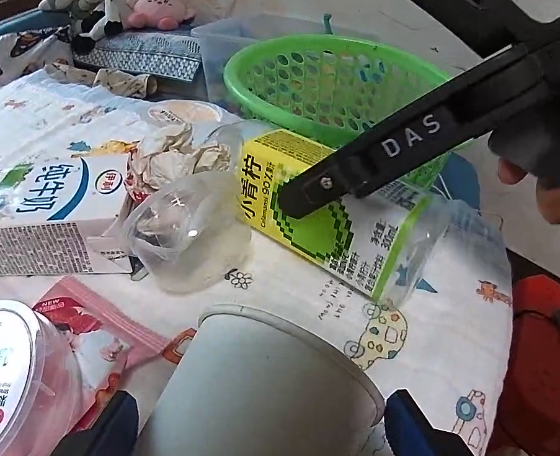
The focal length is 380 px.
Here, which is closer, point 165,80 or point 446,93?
point 446,93

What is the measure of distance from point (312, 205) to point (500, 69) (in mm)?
101

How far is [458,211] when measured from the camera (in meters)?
0.27

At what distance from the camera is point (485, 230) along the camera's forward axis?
0.26 metres

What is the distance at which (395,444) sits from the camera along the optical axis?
0.10 meters

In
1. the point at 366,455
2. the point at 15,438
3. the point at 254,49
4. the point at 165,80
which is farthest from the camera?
the point at 165,80

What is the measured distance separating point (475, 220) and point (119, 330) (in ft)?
0.82

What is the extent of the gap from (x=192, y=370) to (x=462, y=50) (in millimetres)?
1034

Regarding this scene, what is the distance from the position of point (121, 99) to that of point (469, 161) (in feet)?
3.11

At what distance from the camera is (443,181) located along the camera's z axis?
84.0 cm

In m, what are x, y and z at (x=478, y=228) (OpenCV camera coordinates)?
(0.147, -0.005, 0.258)

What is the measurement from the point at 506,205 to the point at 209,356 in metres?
1.15

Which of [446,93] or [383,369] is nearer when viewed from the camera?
[446,93]

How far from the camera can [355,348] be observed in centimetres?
17.7

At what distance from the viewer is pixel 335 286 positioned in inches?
8.09

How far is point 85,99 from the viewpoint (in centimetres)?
38.5

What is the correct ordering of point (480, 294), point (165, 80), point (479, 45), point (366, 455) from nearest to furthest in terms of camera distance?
point (479, 45)
point (366, 455)
point (480, 294)
point (165, 80)

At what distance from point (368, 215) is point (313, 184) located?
3.0 centimetres

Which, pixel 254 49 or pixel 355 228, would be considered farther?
pixel 254 49

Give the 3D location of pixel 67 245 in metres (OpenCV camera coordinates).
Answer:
(-0.111, 0.006, 0.180)

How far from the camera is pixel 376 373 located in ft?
0.55

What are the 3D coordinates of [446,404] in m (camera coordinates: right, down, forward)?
(0.082, 0.080, 0.156)

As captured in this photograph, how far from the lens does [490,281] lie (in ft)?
0.73
